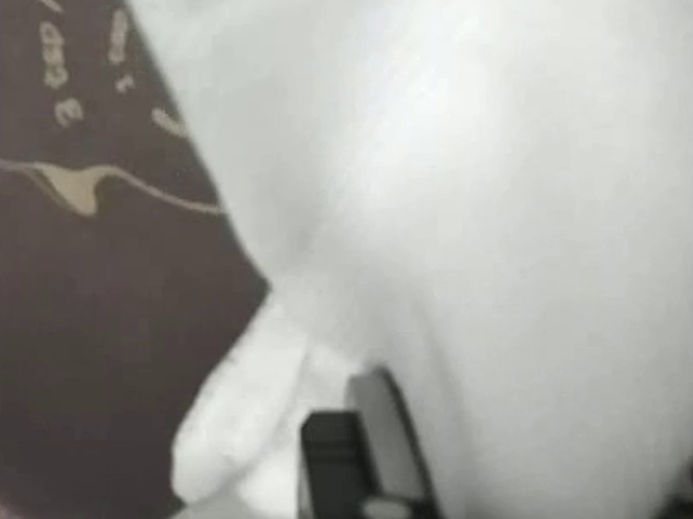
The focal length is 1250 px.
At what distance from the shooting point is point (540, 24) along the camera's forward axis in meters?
0.138

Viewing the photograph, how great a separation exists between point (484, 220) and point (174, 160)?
92 millimetres

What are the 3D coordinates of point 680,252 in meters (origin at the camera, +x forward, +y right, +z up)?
(0.135, 0.035, 0.001)

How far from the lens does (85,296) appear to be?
23.9 cm

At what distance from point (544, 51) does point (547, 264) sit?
23 mm

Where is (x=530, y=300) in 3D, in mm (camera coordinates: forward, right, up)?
(140, 20, -5)

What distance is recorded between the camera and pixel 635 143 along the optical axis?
13.6cm

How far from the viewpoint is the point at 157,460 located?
247 millimetres

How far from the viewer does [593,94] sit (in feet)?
0.449

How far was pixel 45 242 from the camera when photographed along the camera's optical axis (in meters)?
0.238

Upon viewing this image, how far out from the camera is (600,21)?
0.445 feet

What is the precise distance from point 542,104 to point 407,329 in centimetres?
3.0

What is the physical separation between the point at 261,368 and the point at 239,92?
39mm

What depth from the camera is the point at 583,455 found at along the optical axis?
0.443 ft

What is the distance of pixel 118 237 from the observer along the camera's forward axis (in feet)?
0.761

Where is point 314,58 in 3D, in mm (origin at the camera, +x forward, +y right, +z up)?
(150, -4, 24)
